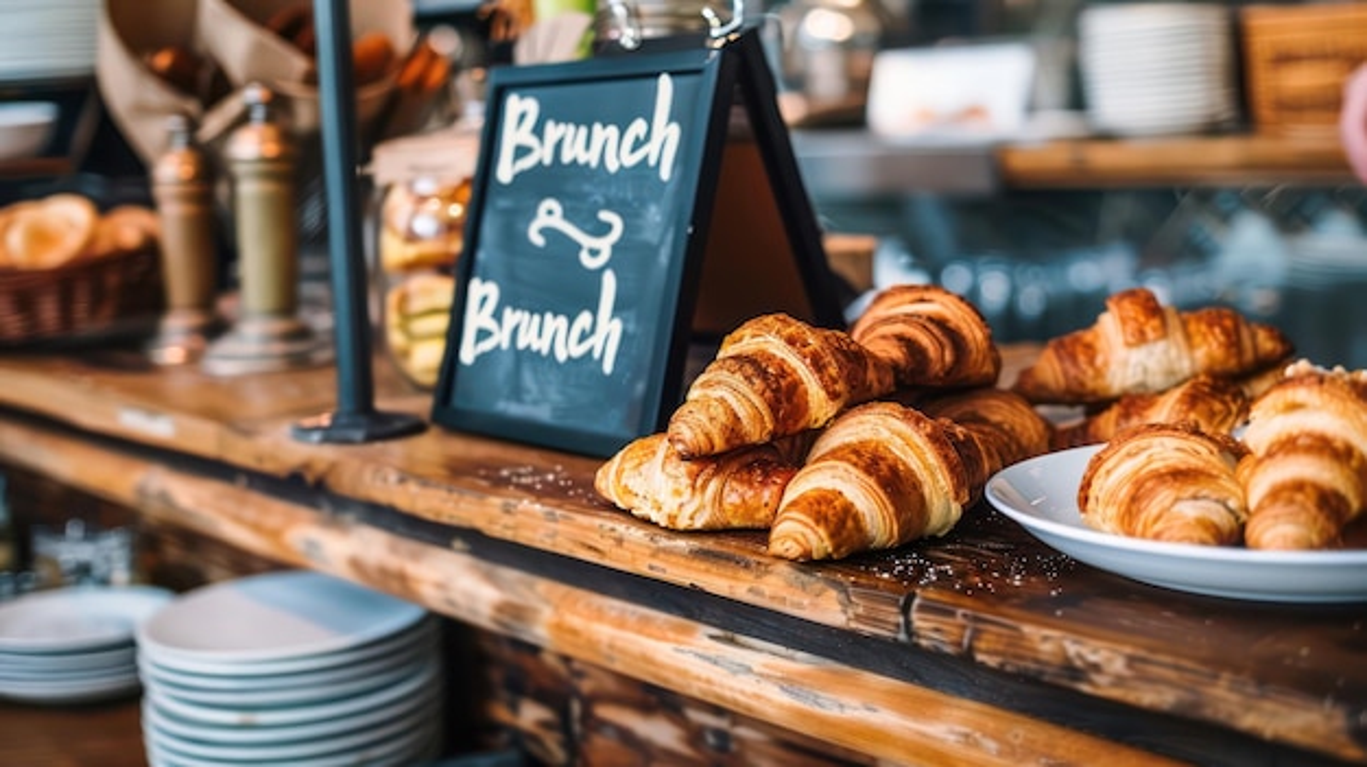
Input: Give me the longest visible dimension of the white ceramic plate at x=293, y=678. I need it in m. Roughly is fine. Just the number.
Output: 0.2
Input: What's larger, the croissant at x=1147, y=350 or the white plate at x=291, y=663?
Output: white plate
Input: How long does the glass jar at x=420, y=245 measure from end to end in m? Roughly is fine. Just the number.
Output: 0.2
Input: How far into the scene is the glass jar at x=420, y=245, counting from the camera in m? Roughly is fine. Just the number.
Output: 1.7
